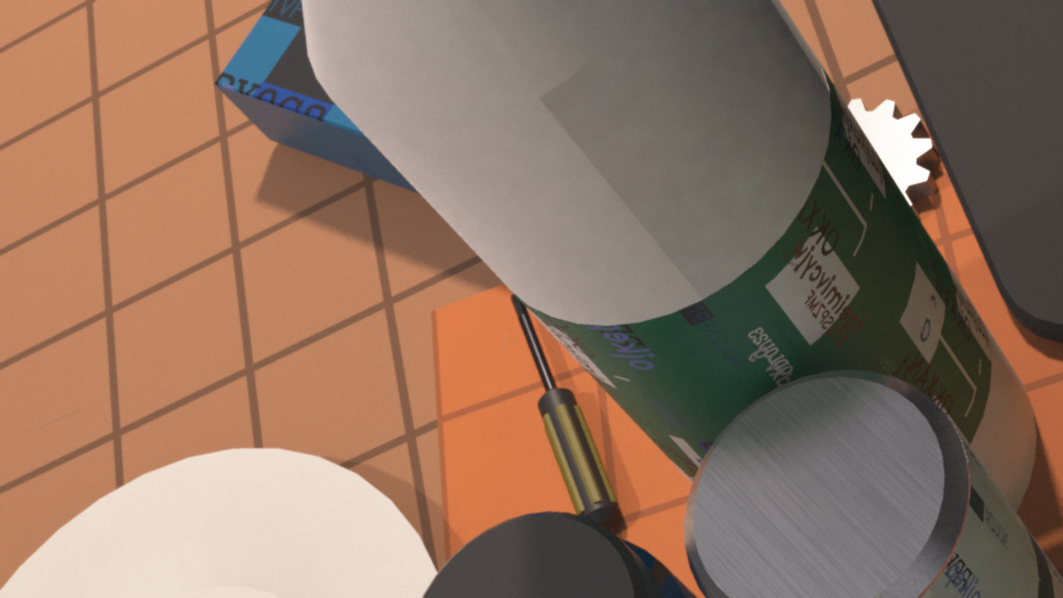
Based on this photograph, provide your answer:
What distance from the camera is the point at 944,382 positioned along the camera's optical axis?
1.759 feet

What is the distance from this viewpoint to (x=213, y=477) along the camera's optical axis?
712 millimetres

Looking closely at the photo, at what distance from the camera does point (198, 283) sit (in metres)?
0.788

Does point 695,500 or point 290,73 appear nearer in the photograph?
point 695,500

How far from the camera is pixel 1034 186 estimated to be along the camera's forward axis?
2.040 ft

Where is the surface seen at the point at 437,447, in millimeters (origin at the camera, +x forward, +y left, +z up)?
(695, 30, -47)

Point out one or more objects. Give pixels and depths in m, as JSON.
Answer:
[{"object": "screwdriver", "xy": [570, 438], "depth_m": 0.651}]

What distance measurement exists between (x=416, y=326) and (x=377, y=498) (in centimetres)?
7.5

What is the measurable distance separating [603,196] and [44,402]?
1.343 ft

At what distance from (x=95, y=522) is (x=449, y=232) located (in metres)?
0.153

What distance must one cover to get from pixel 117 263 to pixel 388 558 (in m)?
0.211

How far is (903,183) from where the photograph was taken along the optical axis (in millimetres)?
647

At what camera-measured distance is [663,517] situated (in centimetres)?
63.7

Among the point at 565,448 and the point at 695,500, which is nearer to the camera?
the point at 695,500

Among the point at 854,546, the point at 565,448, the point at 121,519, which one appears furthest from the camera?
the point at 121,519

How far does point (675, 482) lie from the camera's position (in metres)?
0.641

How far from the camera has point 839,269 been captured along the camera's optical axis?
487 mm

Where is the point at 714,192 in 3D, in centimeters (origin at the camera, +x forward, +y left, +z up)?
(44.9, -3.8, 2.2)
